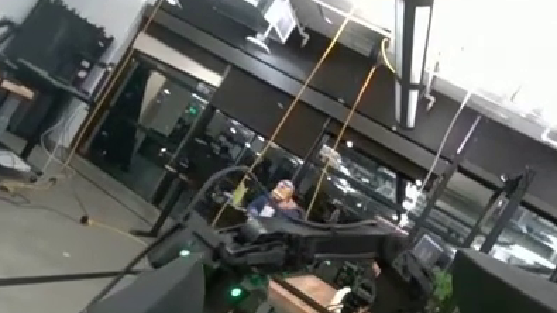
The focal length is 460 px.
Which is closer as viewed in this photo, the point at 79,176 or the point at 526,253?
the point at 526,253

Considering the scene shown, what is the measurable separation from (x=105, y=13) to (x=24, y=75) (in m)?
1.34

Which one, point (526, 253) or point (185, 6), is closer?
point (526, 253)

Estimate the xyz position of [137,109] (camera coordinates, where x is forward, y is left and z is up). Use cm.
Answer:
(488.0, 148.3, 49.0)

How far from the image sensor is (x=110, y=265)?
3.49m

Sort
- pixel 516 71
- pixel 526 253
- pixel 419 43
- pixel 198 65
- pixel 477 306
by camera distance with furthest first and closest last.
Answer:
pixel 198 65
pixel 526 253
pixel 516 71
pixel 419 43
pixel 477 306

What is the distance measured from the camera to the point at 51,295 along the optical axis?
261.4cm

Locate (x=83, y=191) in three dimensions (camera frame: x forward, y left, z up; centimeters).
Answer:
(483.0, 205.5, -37.0)

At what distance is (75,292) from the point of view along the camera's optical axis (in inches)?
110.50

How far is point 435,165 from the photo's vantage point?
453.5 cm

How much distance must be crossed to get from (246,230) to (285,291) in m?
1.58

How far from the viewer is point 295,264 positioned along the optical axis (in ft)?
1.83

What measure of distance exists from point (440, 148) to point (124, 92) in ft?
10.94

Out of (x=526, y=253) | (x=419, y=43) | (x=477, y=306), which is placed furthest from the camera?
(x=526, y=253)

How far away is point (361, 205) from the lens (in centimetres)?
450.0

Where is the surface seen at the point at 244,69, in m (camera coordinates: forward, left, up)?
(4.905, 0.354, 0.904)

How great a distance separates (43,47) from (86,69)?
0.39m

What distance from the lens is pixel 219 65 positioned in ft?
16.22

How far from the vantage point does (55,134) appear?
4.33m

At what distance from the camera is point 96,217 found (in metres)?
4.32

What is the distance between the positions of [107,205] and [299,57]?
2.56 meters

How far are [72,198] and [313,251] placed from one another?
14.554ft
